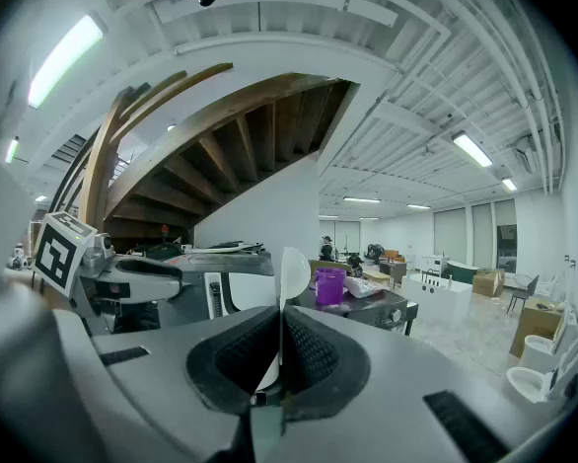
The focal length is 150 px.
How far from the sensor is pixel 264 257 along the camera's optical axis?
891mm

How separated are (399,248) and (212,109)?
6.201m

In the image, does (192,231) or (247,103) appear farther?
(192,231)

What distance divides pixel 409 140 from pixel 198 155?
2711 millimetres

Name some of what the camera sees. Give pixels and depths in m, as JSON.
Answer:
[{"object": "purple tub", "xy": [330, 284], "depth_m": 0.705}, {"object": "white scoop", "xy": [292, 270], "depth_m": 0.130}]

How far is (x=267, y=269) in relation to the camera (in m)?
0.811

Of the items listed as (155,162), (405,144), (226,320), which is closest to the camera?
(226,320)

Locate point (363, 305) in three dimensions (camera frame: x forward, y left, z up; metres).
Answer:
(0.663, -0.374, -0.367)

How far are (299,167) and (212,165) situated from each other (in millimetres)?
1323

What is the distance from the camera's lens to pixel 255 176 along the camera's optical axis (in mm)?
1844

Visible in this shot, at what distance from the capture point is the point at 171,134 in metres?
0.699

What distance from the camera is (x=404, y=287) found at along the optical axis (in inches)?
115.15

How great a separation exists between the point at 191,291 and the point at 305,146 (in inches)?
81.11

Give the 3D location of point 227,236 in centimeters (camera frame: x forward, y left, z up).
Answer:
(196.3, 84.8, -6.7)

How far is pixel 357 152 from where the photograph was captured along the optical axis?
229.4 cm

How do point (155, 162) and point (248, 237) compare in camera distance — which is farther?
point (248, 237)

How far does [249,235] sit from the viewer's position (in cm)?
200.7

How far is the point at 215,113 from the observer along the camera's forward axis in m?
0.728
